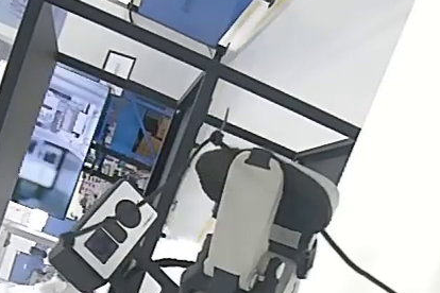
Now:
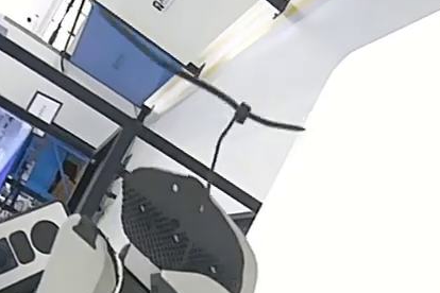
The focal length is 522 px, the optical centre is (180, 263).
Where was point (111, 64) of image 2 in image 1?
[180, 7]
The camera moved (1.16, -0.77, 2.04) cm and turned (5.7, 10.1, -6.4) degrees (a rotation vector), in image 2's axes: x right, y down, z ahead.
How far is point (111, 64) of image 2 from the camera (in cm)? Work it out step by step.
In image 1: (180, 7)
Lens distortion: small
With the camera's turn undone = (180, 7) rotated by (-5.7, -10.1, 6.4) degrees = (114, 63)
Disparity in x = 114 - 111 = 3 px, too small to triangulate
Estimated depth ≈ 367.5 cm
